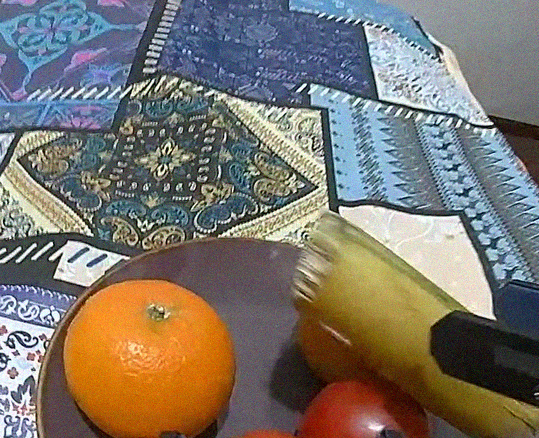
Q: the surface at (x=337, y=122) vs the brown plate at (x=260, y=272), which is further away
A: The surface at (x=337, y=122)
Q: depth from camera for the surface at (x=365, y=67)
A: 17.6 inches
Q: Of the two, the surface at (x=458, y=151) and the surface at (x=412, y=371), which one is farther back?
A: The surface at (x=458, y=151)
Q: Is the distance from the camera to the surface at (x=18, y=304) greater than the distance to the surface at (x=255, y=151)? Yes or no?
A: No
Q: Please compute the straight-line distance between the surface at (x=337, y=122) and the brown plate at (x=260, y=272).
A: 7.2 inches
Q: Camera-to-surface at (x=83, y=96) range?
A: 13.8 inches
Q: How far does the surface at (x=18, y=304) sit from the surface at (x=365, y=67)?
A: 14.9 inches
